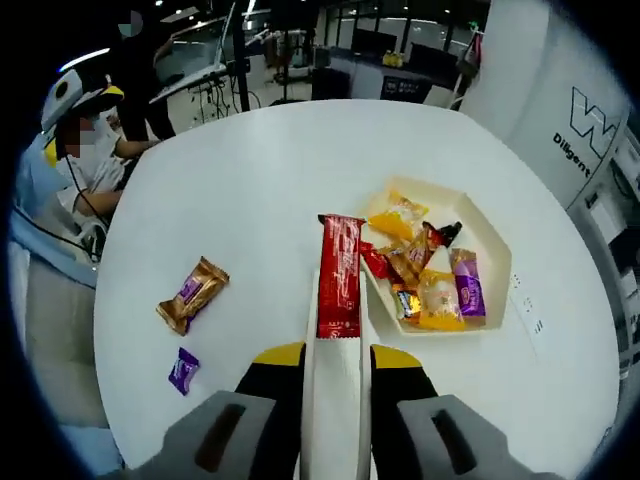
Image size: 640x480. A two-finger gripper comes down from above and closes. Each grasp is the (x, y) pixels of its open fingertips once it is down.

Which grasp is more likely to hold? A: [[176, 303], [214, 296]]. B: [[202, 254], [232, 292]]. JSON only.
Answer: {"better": "B", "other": "too_narrow"}

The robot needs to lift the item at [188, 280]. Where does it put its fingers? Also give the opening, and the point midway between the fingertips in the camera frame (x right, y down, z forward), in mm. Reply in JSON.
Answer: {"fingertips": [[178, 283], [213, 324]], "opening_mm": 67, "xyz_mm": [-138, 53, 175]}

